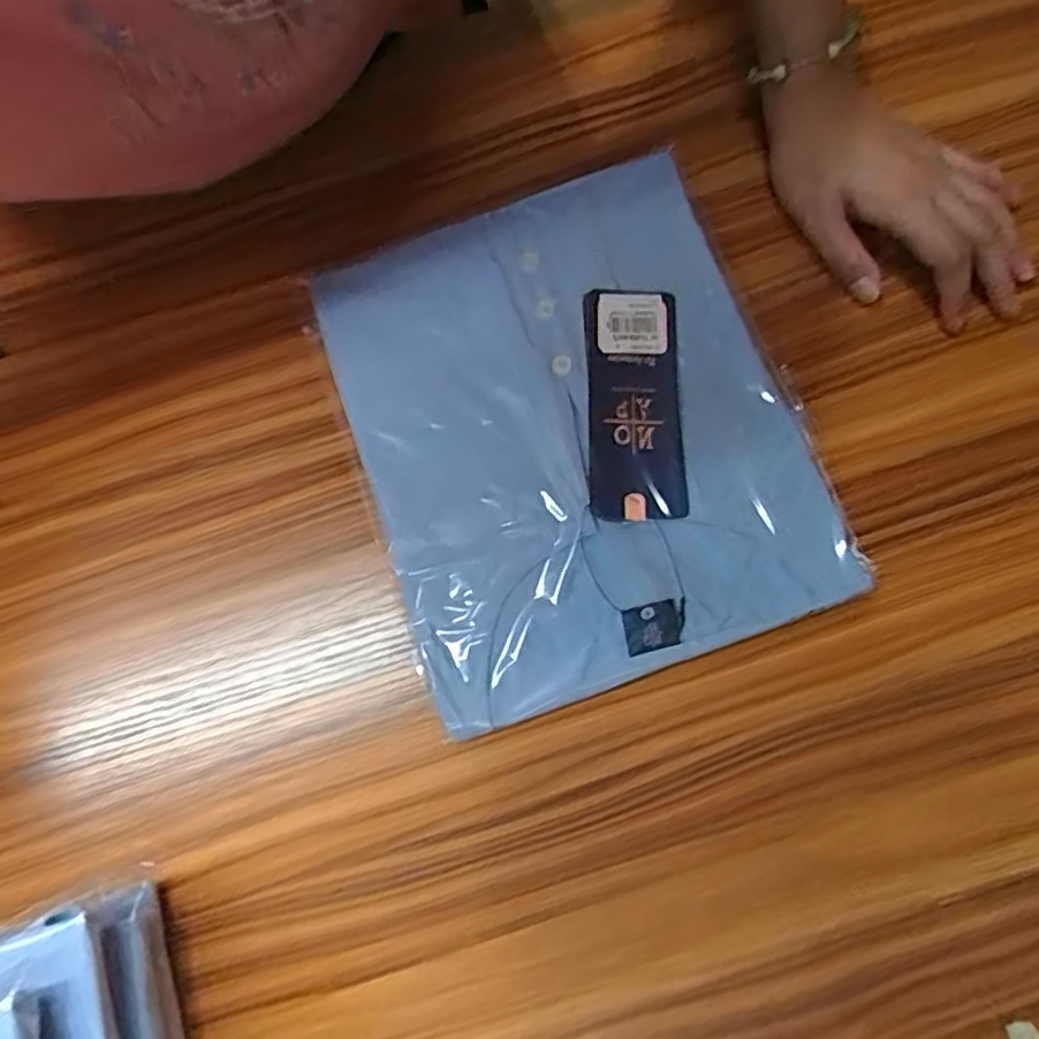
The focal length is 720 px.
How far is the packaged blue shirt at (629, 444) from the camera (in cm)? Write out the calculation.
Edge pixels: (493, 209), (663, 667)
True size: about 24.7 cm
Size in pixels = sqrt((663 - 493)^2 + (667 - 209)^2) = 489 px
Distance = focal length * true size / size in pixels = 720 * 24.7 / 489 = 36.4 cm
